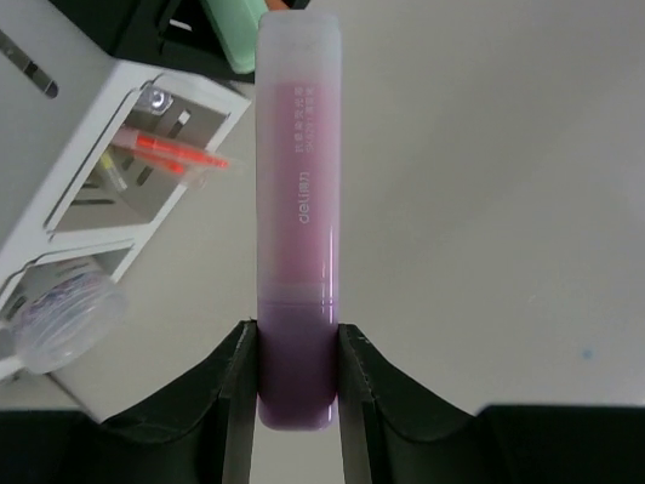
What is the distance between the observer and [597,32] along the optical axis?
402 mm

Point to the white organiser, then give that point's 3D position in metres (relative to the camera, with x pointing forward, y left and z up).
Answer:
(21,163), at (0.168, 0.110, 0.029)

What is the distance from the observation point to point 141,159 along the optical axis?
24.3cm

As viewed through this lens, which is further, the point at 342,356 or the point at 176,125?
the point at 176,125

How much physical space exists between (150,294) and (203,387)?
1.884 ft

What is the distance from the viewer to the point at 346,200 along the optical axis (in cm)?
50.5

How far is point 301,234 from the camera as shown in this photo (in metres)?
0.13

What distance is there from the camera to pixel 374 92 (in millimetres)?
470

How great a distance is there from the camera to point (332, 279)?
13.0 centimetres

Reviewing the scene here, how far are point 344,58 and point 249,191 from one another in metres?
0.17

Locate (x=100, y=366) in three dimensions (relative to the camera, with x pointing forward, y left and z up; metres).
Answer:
(0.689, 0.333, -0.187)

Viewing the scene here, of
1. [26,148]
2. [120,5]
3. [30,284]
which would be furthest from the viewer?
[30,284]

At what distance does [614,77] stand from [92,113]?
41.0 cm

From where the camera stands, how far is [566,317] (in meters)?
0.46

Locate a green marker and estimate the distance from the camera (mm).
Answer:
[233, 17], 183 mm

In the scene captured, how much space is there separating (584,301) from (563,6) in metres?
0.26

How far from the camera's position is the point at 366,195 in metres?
0.50

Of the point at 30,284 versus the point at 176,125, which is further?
the point at 176,125

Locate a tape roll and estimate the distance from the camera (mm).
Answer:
[63, 314], 225 mm

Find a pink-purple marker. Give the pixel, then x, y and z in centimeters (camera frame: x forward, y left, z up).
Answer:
(297, 199), at (12.6, 0.7, 1.1)

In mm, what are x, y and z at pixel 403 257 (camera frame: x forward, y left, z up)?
(499, -83, -17)
